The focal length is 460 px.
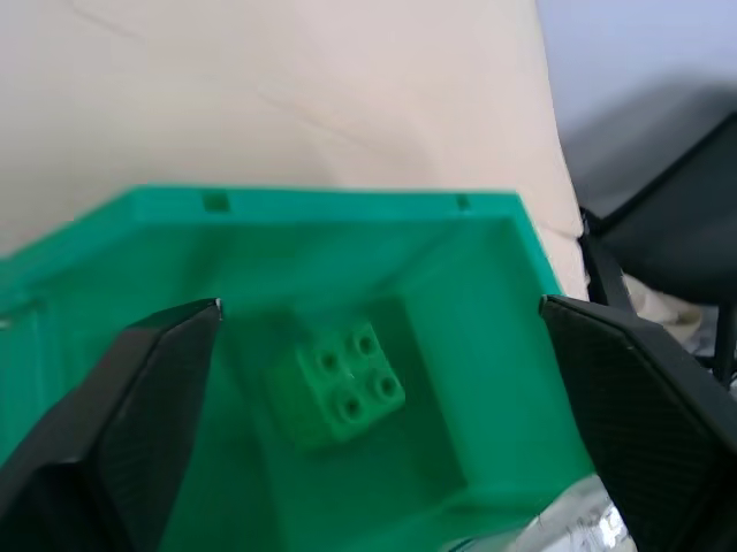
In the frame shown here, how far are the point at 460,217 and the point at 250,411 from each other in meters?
0.110

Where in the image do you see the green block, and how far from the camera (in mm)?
(337, 396), 174 mm

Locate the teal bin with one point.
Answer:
(484, 311)

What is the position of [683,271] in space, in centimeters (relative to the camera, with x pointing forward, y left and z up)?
(82.0, -59.0, 0.4)

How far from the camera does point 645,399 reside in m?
0.067

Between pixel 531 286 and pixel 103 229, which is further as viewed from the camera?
pixel 531 286

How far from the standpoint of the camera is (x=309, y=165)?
0.240 meters

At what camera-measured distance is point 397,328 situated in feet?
0.758

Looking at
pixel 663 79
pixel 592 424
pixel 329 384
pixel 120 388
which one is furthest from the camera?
pixel 663 79

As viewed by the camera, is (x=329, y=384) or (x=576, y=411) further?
(x=329, y=384)

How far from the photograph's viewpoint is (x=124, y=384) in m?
0.061

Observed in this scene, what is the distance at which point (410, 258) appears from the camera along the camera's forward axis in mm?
194

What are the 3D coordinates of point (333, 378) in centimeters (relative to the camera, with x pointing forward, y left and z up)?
(17.6, 1.1, -4.1)

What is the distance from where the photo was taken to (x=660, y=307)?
818mm

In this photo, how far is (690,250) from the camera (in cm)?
79.3

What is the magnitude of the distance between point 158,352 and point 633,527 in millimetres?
80

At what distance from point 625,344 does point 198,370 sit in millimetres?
74

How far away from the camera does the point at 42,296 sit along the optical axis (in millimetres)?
106
